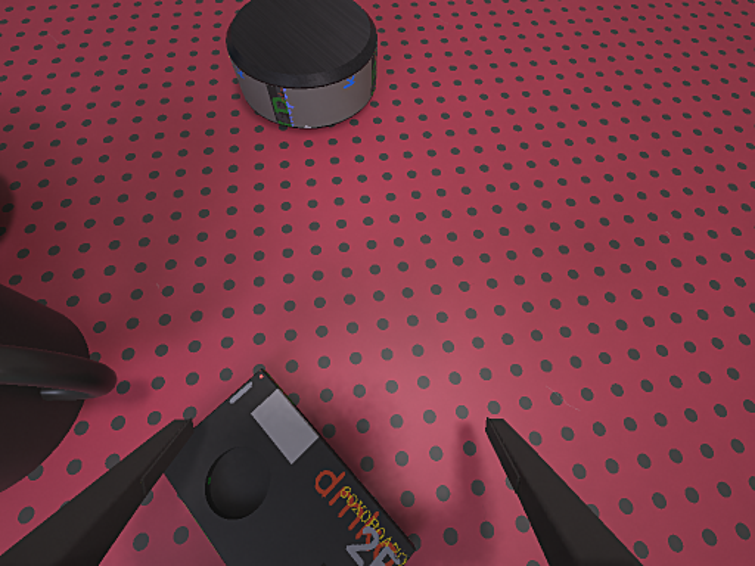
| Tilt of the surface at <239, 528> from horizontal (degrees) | 0 degrees |
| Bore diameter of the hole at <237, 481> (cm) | 2.4 centimeters |
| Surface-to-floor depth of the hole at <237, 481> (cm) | 0.5 centimeters |
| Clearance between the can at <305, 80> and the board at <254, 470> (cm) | 14.0 centimeters |
